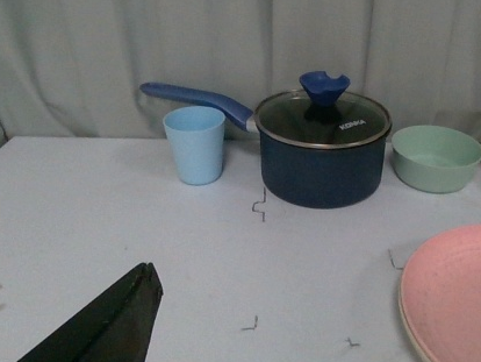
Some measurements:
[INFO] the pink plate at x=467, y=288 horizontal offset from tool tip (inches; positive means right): 6.0
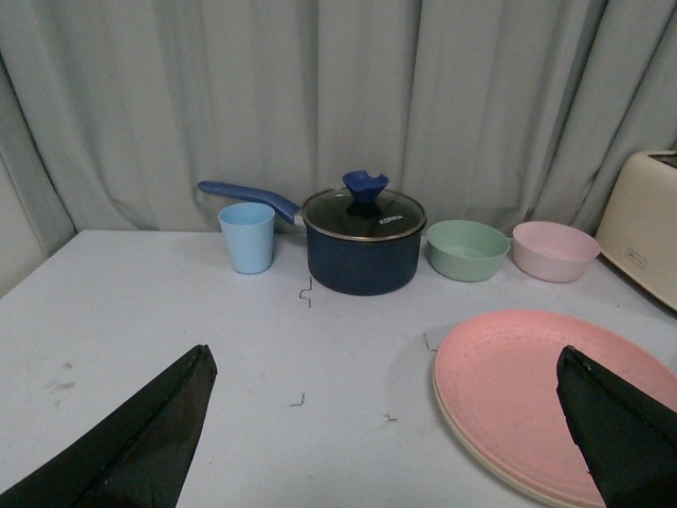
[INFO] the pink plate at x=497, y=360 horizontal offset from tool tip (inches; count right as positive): 6.3
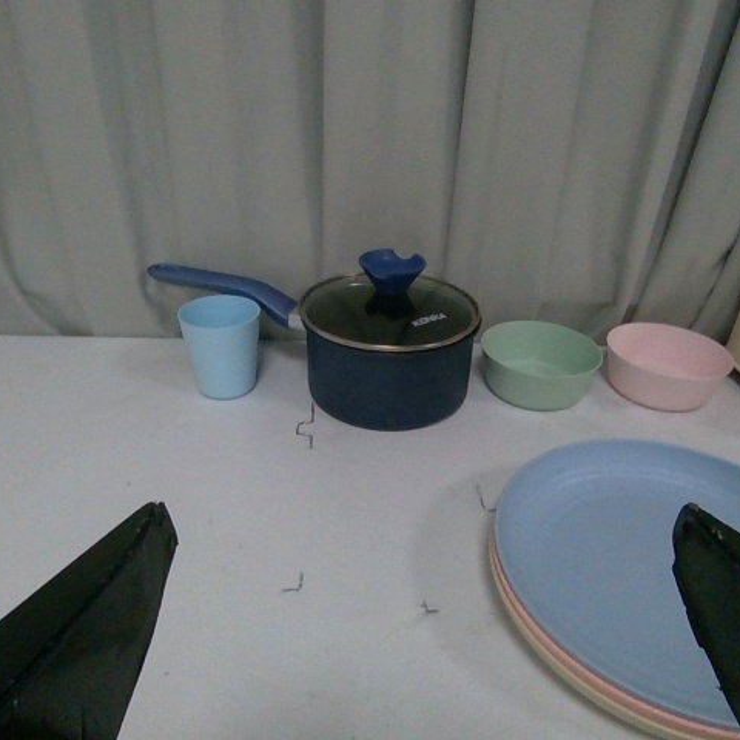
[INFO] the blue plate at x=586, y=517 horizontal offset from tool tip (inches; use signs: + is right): 6.4
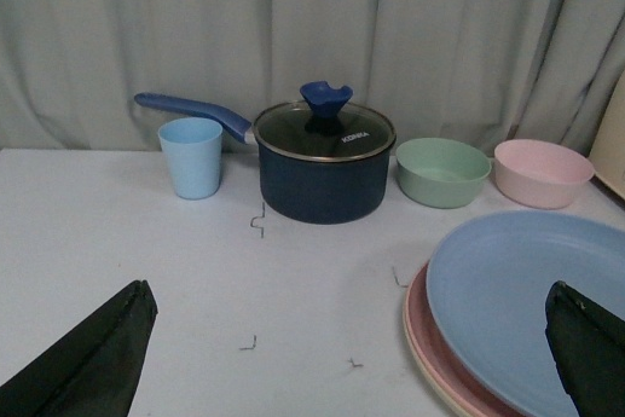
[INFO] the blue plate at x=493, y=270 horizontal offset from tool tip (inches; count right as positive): 7.2
